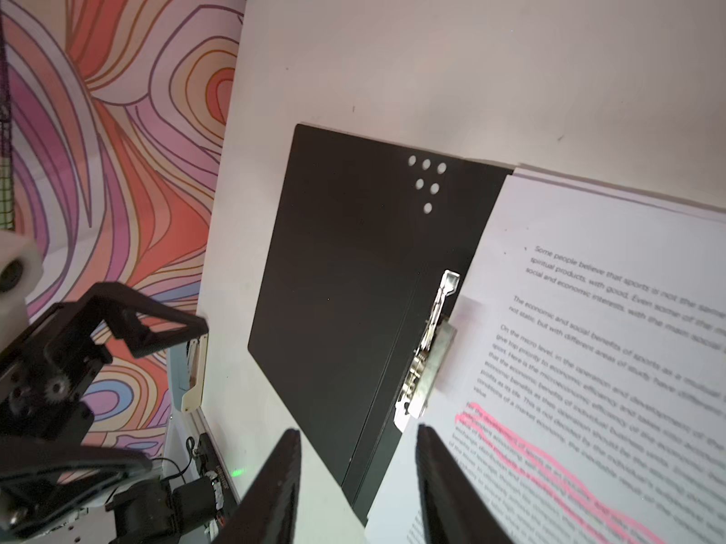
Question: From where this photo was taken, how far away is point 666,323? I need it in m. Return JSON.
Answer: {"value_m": 0.153}

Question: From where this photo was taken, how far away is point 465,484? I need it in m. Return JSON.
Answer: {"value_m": 0.070}

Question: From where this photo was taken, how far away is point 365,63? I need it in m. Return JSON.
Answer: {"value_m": 0.302}

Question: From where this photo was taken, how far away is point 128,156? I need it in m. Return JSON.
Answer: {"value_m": 0.519}

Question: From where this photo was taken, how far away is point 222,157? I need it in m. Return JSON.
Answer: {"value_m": 0.551}

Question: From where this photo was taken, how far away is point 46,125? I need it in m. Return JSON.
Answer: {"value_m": 0.444}

